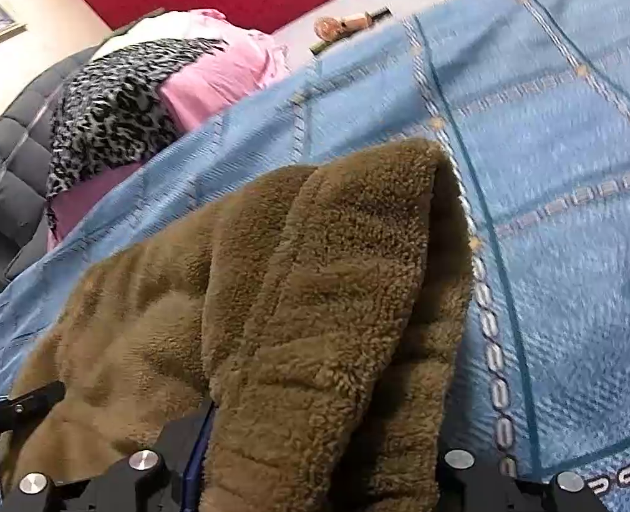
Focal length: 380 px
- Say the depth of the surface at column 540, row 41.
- 245 mm.
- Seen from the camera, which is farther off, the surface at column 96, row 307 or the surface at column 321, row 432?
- The surface at column 96, row 307.
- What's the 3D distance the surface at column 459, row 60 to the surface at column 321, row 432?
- 318 mm.
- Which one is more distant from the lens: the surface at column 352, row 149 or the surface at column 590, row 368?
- The surface at column 352, row 149.
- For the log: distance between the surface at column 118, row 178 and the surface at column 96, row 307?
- 791 mm.
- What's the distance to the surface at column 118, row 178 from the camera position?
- 867 mm.
